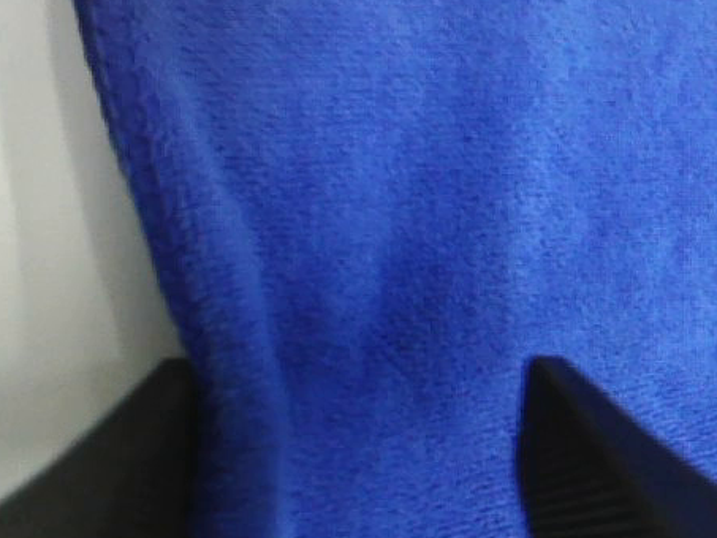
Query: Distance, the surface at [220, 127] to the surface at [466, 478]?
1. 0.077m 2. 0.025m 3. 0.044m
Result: 1. 0.077m
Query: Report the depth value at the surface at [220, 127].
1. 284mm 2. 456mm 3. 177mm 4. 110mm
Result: 4. 110mm
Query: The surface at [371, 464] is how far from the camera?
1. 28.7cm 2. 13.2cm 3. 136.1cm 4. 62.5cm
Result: 2. 13.2cm
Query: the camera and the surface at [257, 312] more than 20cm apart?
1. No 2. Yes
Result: 1. No
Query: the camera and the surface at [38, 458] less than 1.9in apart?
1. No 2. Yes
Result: 1. No
